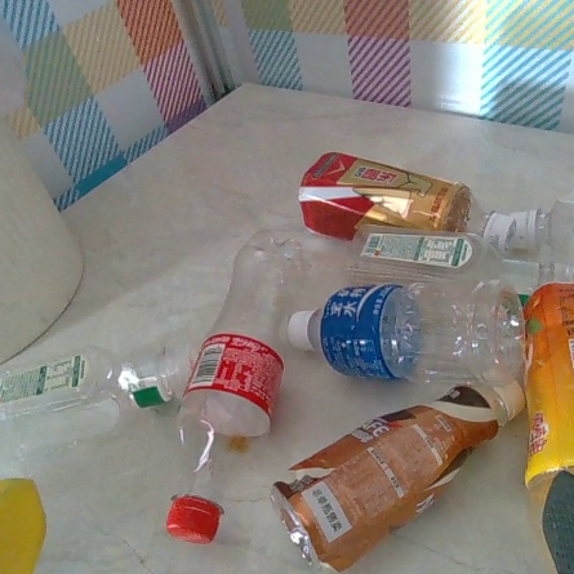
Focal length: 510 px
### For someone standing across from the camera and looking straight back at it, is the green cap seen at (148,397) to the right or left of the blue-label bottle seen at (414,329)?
Right.

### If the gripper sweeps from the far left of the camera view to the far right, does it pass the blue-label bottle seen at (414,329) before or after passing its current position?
After.

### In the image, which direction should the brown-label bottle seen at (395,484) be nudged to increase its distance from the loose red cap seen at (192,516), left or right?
Right.

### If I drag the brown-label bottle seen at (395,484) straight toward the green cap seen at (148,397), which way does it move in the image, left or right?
Left.

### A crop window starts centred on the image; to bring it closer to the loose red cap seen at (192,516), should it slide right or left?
Left.

